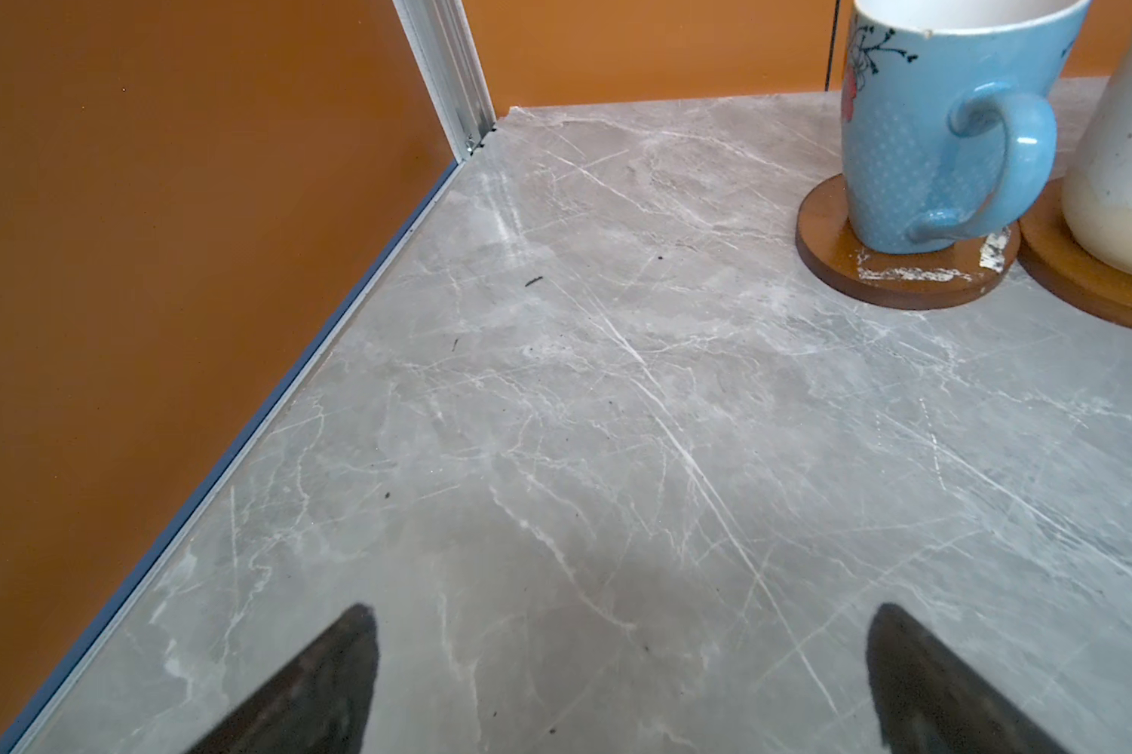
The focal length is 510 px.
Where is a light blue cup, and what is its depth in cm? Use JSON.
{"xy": [937, 115], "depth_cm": 19.7}
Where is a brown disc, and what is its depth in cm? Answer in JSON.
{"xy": [903, 270], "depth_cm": 25.3}
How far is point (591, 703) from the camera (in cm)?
16.6
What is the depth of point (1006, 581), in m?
0.170
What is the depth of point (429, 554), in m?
0.208
